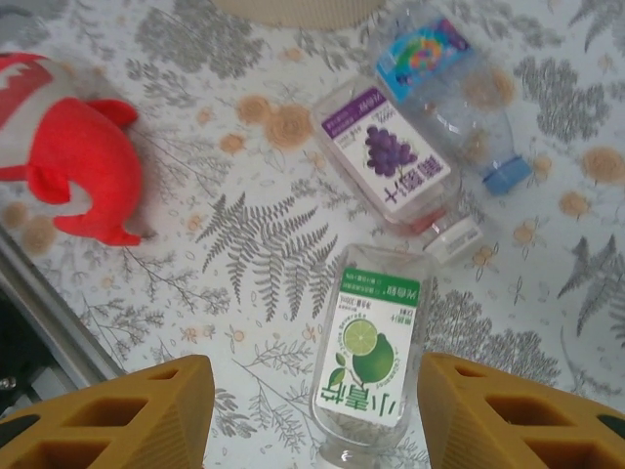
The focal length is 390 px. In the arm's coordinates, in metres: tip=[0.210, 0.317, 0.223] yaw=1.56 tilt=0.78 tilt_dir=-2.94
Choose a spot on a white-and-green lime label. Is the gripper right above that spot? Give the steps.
White-and-green lime label: pixel (365, 361)
Going straight down, the gripper lands at: (368, 359)
Offset right in the image ≈ -0.002 m
Offset up in the image ≈ -0.001 m
Image right, in the arm's axes = (cos(yaw), sin(yaw)) = (cos(1.56), sin(1.56)) = (0.011, 1.000)
Image up, in the arm's axes = (-sin(yaw), cos(yaw)) = (-1.000, 0.011)
Move = offset right × image right + offset up × image up = -0.002 × (0.011, 1.000) + (-0.001) × (-1.000, 0.011) = (0.001, -0.002) m
Target = tip + move = (0.210, 0.317) + (0.001, -0.002) = (0.211, 0.315) m
Distance to move = √(0.001² + (-0.002)²) = 0.002 m
Lined up (within 0.02 m)? 0.002 < 0.02, so yes
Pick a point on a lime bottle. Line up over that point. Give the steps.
Lime bottle: pixel (363, 393)
Going straight down, the gripper lands at: (368, 359)
Offset right in the image ≈ -0.005 m
Offset up in the image ≈ -0.021 m
Image right, in the arm's axes = (cos(yaw), sin(yaw)) = (cos(1.56), sin(1.56)) = (0.011, 1.000)
Image up, in the arm's axes = (-sin(yaw), cos(yaw)) = (-1.000, 0.011)
Move = offset right × image right + offset up × image up = -0.005 × (0.011, 1.000) + (-0.021) × (-1.000, 0.011) = (0.021, -0.005) m
Target = tip + move = (0.210, 0.317) + (0.021, -0.005) = (0.231, 0.312) m
Distance to move = √(0.021² + (-0.005)²) = 0.022 m
Already lined up (within 0.02 m)? 0.022 ≥ 0.02, so no
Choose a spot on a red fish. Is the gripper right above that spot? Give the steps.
Red fish: pixel (60, 139)
Going straight down, the gripper lands at: (368, 359)
Offset right in the image ≈ -0.240 m
Offset up in the image ≈ 0.173 m
Image right, in the arm's axes = (cos(yaw), sin(yaw)) = (cos(1.56), sin(1.56)) = (0.011, 1.000)
Image up, in the arm's axes = (-sin(yaw), cos(yaw)) = (-1.000, 0.011)
Move = offset right × image right + offset up × image up = -0.240 × (0.011, 1.000) + 0.173 × (-1.000, 0.011) = (-0.176, -0.238) m
Target = tip + move = (0.210, 0.317) + (-0.176, -0.238) = (0.034, 0.079) m
Distance to move = √((-0.176)² + (-0.238)²) = 0.296 m
Lined up (within 0.02 m)? 0.296 ≥ 0.02, so no
